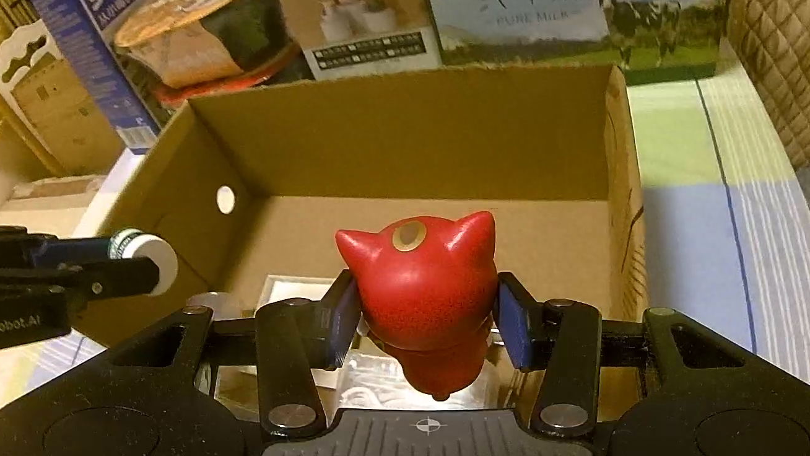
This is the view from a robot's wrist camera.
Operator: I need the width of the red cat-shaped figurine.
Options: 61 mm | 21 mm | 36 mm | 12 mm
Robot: 36 mm
